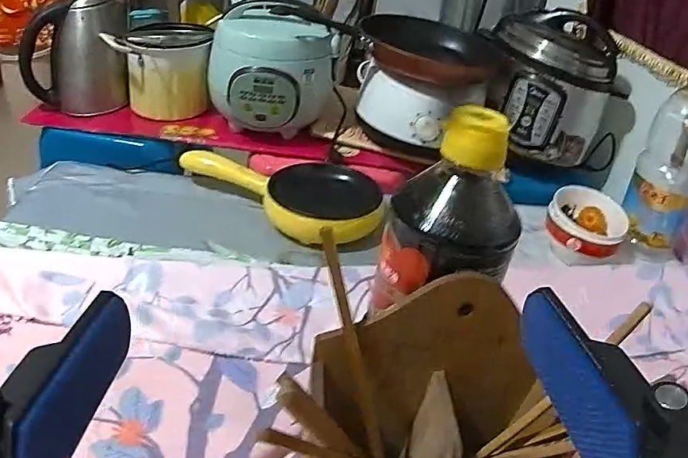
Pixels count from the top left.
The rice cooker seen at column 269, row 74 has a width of 20.7 cm.
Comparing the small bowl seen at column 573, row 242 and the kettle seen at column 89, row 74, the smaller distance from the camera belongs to the small bowl.
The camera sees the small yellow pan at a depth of 60.4 cm.
